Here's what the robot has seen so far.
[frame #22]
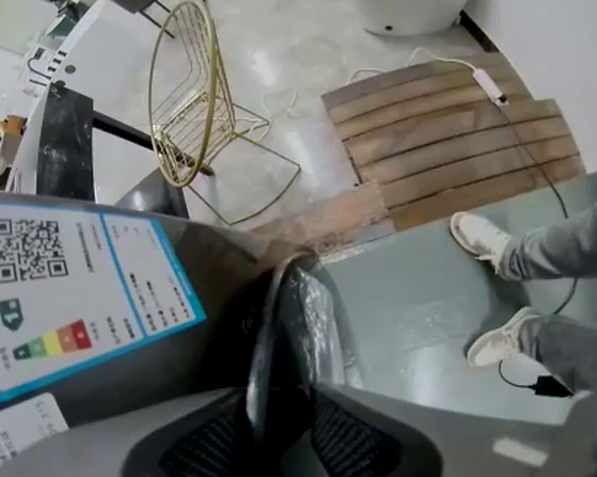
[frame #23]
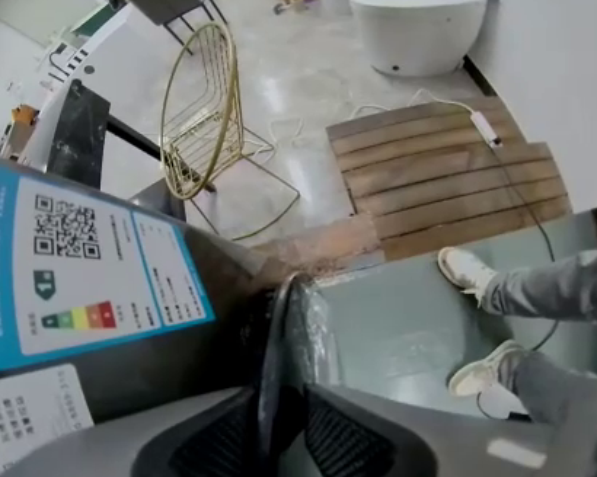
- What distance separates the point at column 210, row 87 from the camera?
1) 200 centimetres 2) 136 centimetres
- 2
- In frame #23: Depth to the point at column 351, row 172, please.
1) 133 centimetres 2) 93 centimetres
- 2
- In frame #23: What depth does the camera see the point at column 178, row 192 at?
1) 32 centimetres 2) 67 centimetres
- 2
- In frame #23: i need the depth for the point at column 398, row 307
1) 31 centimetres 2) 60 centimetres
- 2
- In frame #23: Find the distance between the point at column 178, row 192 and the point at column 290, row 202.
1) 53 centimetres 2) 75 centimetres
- 1
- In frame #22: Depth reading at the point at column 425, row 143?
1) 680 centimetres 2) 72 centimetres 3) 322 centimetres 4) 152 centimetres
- 2
